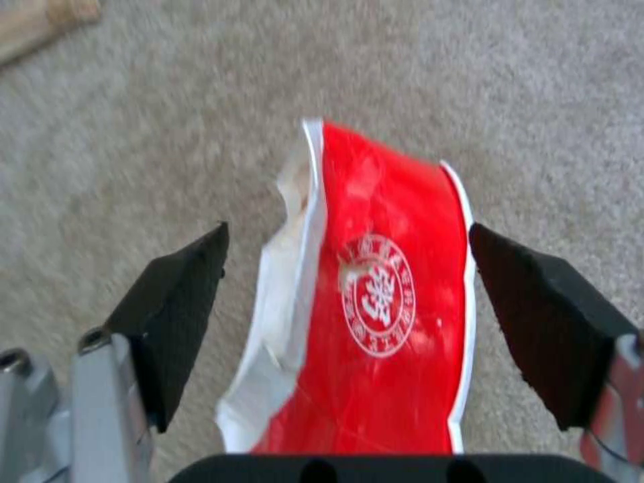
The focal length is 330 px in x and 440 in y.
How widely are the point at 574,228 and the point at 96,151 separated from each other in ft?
0.882

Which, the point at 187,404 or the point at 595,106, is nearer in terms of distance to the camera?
the point at 187,404

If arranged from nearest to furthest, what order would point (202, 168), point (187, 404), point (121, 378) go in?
point (121, 378) < point (187, 404) < point (202, 168)

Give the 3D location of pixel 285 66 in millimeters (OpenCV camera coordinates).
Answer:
(-23, -81, 205)

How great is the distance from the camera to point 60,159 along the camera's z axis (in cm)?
17.4

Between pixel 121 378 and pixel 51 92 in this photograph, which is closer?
pixel 121 378

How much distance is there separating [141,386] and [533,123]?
233mm

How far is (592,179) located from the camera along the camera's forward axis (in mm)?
197

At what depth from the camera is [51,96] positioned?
185 millimetres

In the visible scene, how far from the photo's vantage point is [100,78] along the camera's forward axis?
0.192m

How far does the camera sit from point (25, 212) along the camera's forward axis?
0.538 ft

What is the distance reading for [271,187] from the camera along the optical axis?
0.591 feet

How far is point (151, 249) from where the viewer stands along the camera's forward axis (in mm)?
164

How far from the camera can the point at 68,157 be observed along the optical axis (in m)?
0.175

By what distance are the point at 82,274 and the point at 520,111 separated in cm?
25.8

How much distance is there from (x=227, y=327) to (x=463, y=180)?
0.466 feet

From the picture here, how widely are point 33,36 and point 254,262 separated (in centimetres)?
16.4

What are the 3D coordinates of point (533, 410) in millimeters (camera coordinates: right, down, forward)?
(99, 61, 152)

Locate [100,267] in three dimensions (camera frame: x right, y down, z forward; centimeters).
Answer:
(-10.7, 1.1, 15.9)

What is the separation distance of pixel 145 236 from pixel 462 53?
0.691 ft

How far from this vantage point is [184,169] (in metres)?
0.179

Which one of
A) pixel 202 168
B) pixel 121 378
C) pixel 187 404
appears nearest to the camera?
pixel 121 378
